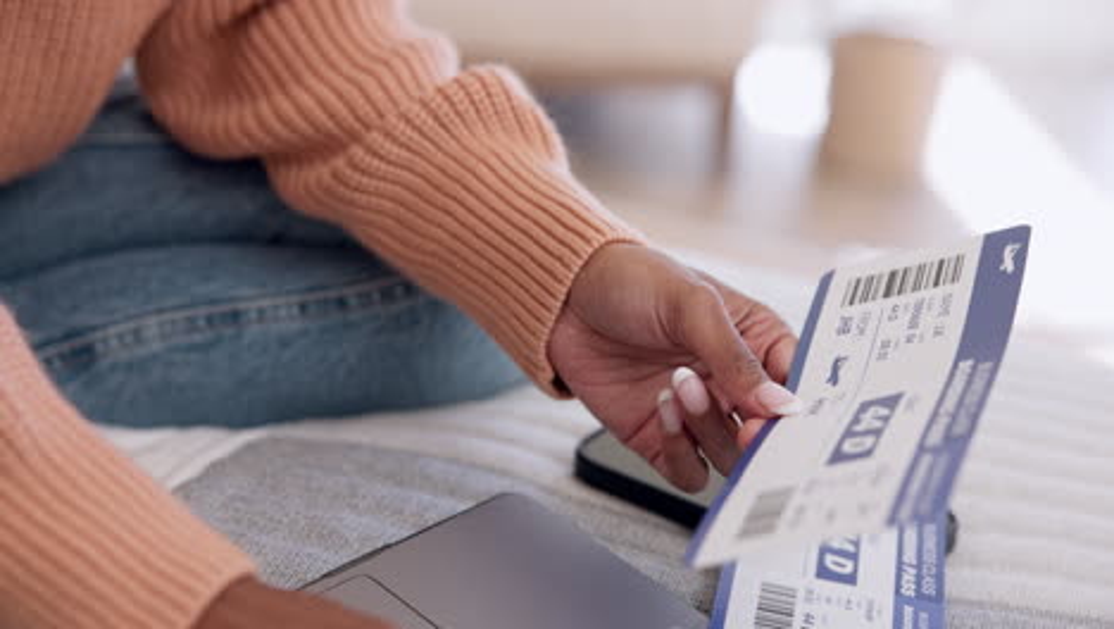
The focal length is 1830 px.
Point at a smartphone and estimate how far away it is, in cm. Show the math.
Position in the image: (658, 489)
Edge pixels: (577, 465), (953, 546)
Apparent size = sqrt((953 - 577)^2 + (546 - 465)^2) = 385 px
Actual size: about 14.0 cm
Distance from the camera = focal length * actual size / apparent size = 1830 * 14.0 / 385 = 66.5 cm
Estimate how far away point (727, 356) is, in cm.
57.7
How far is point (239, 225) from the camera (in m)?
0.78
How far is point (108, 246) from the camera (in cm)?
75.8
